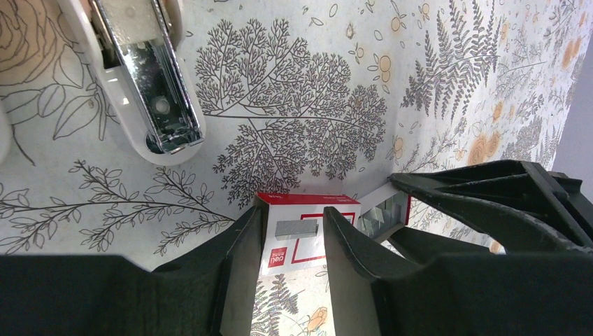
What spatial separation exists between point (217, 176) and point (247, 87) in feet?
0.14

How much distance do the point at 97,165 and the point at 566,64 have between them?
60.2 centimetres

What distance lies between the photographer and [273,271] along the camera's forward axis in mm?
148

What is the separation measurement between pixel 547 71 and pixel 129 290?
52.7 cm

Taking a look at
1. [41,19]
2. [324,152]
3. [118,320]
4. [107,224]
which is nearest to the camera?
[118,320]

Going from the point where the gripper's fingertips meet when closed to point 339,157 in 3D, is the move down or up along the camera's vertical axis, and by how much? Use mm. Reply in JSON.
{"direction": "up", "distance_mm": 27}

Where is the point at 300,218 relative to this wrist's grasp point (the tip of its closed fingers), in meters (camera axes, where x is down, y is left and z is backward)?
(0.005, -0.003, 0.000)

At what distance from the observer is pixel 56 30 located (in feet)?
0.29

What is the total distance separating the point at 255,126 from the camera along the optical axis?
0.14 m

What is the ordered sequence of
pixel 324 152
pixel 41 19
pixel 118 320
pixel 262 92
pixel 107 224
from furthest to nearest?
pixel 324 152, pixel 262 92, pixel 107 224, pixel 41 19, pixel 118 320

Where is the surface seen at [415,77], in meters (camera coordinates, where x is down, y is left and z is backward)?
(-0.066, -0.082, -0.210)

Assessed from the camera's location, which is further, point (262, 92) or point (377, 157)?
point (377, 157)

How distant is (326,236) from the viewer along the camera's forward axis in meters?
0.13

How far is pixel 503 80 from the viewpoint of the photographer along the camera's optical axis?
31.2 centimetres

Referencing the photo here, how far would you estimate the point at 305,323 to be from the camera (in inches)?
7.97

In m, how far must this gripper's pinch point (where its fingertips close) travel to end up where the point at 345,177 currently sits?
0.05

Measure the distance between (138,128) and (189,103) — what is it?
19mm

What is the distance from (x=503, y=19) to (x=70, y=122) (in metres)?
0.34

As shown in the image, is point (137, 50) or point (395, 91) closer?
point (137, 50)

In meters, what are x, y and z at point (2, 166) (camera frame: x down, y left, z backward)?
(-0.001, 0.088, -0.089)

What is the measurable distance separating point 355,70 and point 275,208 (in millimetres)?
92

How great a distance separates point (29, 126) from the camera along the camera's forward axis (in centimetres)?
9.0

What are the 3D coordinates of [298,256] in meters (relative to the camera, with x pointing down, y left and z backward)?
(0.044, 0.000, -0.156)

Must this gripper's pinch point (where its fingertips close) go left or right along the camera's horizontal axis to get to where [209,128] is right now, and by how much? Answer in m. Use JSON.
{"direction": "left", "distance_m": 0.035}

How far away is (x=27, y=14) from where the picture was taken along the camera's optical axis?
0.276 ft

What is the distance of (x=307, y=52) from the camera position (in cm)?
14.7

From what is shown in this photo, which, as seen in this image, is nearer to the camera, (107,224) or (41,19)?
(41,19)
